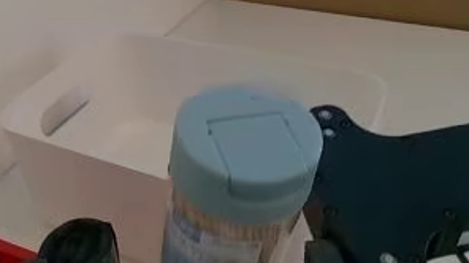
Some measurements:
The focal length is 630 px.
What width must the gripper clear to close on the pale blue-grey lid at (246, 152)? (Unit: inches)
1.8
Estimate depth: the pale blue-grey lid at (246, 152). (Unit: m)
0.195
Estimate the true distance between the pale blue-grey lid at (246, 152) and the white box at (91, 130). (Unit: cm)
46.8
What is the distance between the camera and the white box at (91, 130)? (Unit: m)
0.652
